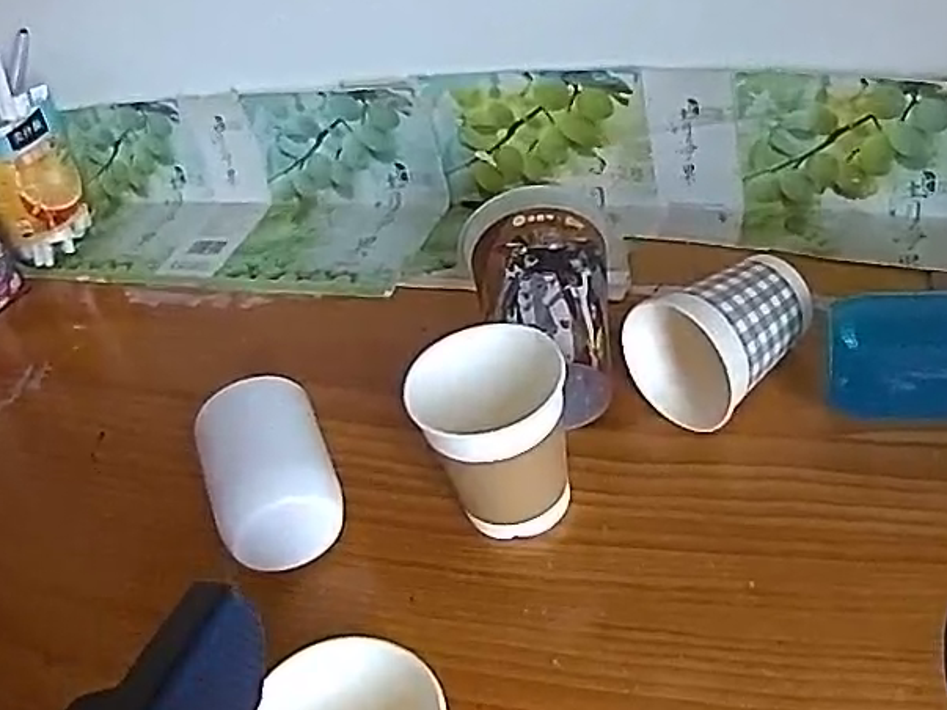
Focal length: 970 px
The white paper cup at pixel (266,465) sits 43 cm from the camera.
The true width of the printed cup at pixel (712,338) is 6 cm.
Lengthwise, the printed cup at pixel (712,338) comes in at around 10 cm.
